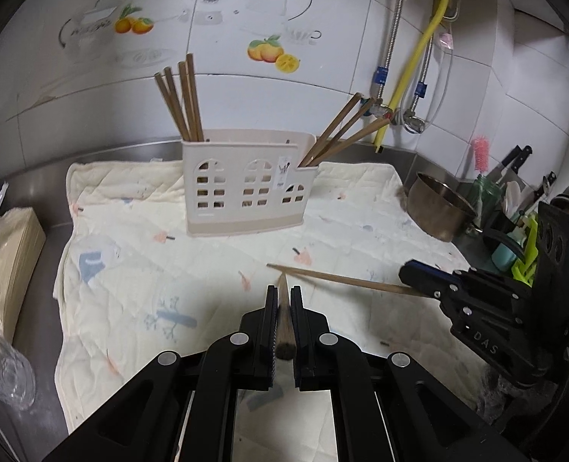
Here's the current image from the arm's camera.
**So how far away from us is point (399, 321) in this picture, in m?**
0.265

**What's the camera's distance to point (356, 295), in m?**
0.292

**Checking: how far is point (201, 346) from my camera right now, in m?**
0.203

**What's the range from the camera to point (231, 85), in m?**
0.329

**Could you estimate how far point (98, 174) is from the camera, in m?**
0.268

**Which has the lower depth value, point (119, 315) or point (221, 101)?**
point (119, 315)

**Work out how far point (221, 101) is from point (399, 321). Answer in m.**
0.431

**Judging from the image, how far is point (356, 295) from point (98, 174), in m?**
0.421

